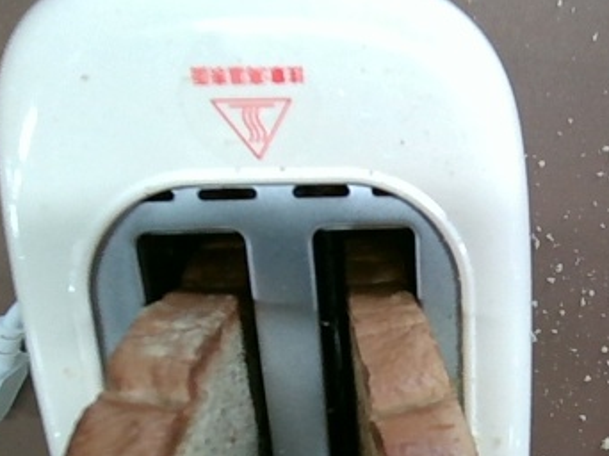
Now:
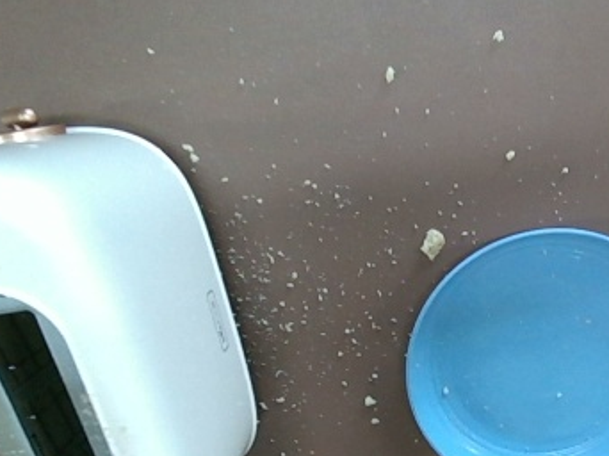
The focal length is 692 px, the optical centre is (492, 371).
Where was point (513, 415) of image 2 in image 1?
out of view
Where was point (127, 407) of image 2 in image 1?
[510, 406]
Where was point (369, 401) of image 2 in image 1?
[607, 444]
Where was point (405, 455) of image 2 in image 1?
out of view
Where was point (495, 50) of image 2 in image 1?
out of view
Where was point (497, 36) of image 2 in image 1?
out of view
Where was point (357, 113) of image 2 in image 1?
out of view
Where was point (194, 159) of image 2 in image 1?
hidden
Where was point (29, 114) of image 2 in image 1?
out of view
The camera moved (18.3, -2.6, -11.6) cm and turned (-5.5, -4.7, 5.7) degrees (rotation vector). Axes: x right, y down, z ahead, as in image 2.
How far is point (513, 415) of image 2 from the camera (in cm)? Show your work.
Same point in image 1: out of view, so can't triangulate
Depth ≈ 50.6 cm
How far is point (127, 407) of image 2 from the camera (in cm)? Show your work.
Same point in image 1: (510, 406)
Lens distortion: small
Corrected for the turn = (510, 406) rotated by (5.5, 4.7, -5.7) degrees = (567, 335)
Parallax in x = 567 − 127 = 440 px
Pixels from centre = 567 − 492 = 75 px
Depth = (focal length × move right − pixels from centre × move ahead) / parallax = (692 × 18.3 − 75 × (-11.6)) / 440 = (12663.6 − (-870)) / 440 = 13533.6 / 440 = 30.8 cm
